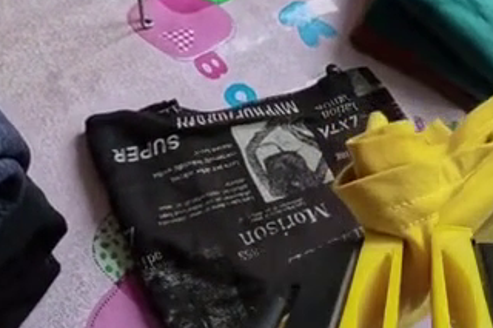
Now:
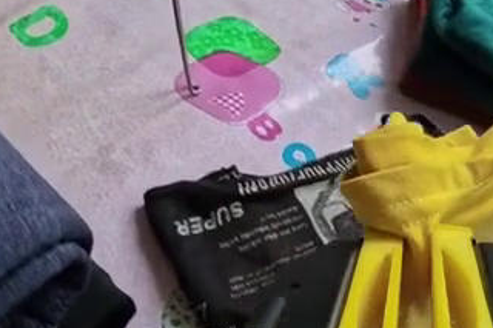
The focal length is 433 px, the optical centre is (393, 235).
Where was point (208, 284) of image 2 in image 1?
[138, 210]
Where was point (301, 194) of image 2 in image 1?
[237, 133]
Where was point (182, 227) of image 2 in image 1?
[119, 155]
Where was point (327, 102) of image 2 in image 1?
[275, 46]
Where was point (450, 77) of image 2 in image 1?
[402, 35]
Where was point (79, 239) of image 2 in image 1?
[17, 155]
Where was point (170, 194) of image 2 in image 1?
[110, 122]
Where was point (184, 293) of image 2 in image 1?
[114, 217]
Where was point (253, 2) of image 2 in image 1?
out of view
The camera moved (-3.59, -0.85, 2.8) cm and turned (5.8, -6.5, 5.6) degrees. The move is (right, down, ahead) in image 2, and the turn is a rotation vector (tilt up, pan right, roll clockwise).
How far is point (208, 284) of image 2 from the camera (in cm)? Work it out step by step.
Match in image 1: (138, 210)
Lens distortion: too large to triangulate
Depth: about 43.7 cm
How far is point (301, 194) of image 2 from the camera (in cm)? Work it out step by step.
Match in image 1: (237, 133)
Lens distortion: too large to triangulate
Depth: about 55.1 cm
